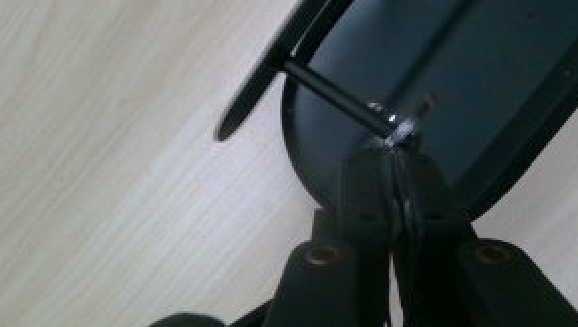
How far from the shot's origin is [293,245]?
0.981 feet

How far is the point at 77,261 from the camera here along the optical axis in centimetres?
32.2

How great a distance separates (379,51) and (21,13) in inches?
9.38

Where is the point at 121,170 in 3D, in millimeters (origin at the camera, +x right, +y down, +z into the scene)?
(-112, 5, 311)

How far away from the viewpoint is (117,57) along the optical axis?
30.4cm

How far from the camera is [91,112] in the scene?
310 millimetres

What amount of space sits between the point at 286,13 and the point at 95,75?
0.134 m

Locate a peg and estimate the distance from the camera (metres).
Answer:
(329,91), 0.112 metres

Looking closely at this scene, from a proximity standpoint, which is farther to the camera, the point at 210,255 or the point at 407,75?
the point at 210,255

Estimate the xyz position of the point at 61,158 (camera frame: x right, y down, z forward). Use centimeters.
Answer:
(-15.3, -0.4, 31.6)

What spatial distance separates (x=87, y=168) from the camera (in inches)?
12.38

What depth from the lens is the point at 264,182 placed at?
0.298 metres

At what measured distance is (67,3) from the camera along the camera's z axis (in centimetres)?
30.5

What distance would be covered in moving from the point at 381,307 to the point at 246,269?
0.764ft

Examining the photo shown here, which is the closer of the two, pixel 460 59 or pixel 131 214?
pixel 460 59

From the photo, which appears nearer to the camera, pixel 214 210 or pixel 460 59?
pixel 460 59

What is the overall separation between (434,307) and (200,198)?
241mm

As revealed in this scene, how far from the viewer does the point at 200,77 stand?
0.298m
